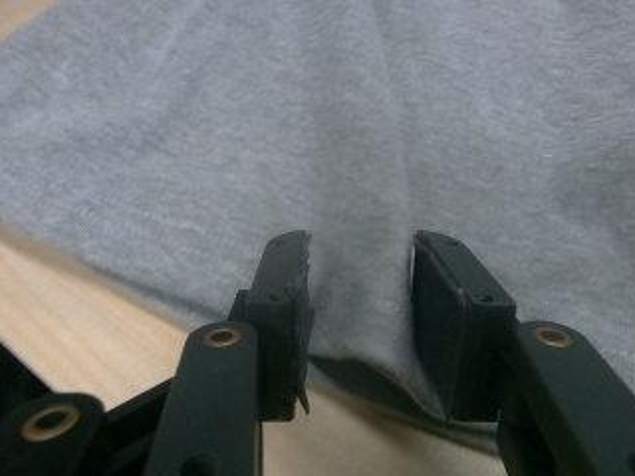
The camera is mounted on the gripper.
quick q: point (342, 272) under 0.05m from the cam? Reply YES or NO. NO
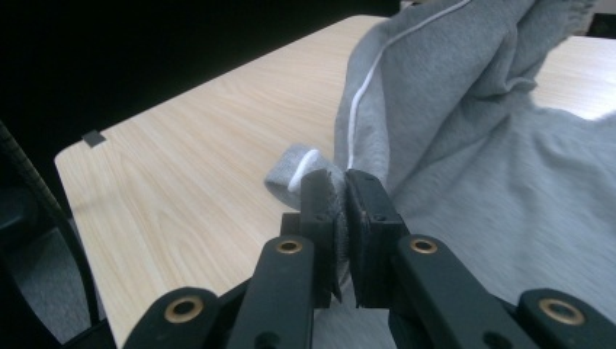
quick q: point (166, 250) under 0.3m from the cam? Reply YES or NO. YES
